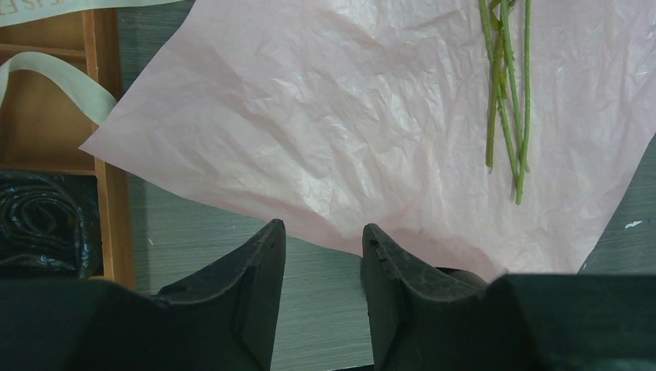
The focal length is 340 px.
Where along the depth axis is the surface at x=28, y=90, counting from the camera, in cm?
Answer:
26.2 cm.
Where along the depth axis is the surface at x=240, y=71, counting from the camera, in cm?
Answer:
29.9 cm.
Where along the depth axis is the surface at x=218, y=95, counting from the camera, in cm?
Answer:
29.4 cm.
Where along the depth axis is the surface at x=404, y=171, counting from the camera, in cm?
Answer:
35.5 cm.
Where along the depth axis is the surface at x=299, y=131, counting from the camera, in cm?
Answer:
31.1 cm.
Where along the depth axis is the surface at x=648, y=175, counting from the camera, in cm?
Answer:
44.3 cm.
